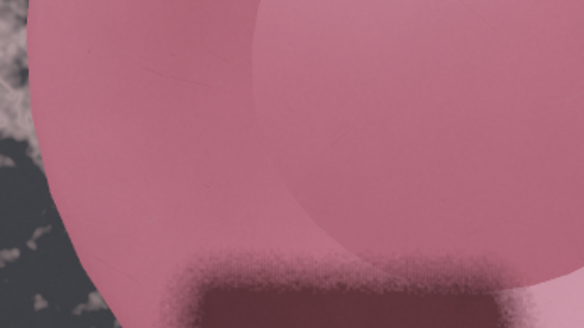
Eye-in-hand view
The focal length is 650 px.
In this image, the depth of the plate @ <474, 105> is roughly 0.137 meters.
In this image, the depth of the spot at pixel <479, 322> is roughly 0.145 meters.
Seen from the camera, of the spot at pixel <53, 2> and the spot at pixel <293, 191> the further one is the spot at pixel <293, 191>.
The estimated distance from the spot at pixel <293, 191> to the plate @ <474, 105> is 0.044 meters.
